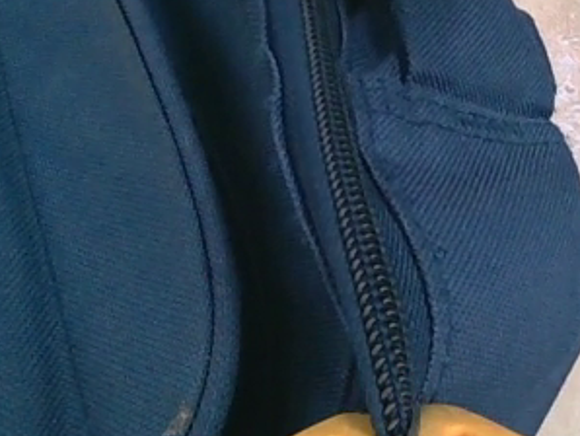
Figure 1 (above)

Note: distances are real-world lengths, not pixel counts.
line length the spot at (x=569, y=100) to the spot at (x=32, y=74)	178 mm
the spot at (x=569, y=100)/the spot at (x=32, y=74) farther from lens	the spot at (x=569, y=100)
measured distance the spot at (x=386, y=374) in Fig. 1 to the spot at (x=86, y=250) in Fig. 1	69 mm
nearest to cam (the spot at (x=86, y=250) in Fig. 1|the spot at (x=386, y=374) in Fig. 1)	the spot at (x=386, y=374) in Fig. 1
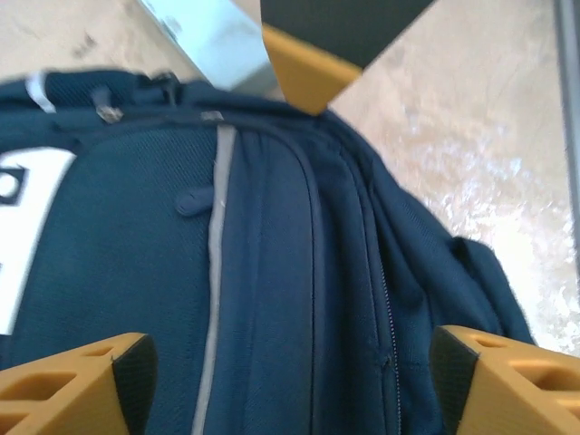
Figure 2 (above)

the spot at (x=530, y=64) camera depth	275 mm
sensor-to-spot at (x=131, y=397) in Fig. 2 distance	83 mm
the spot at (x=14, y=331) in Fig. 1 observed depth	136 mm
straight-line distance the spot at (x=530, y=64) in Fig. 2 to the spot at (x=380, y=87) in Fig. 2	117 mm
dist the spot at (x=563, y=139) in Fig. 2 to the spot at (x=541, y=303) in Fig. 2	121 mm
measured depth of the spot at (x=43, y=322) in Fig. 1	136 mm
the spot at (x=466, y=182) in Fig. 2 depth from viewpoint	246 mm
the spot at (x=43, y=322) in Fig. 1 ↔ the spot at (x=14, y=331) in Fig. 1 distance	5 mm
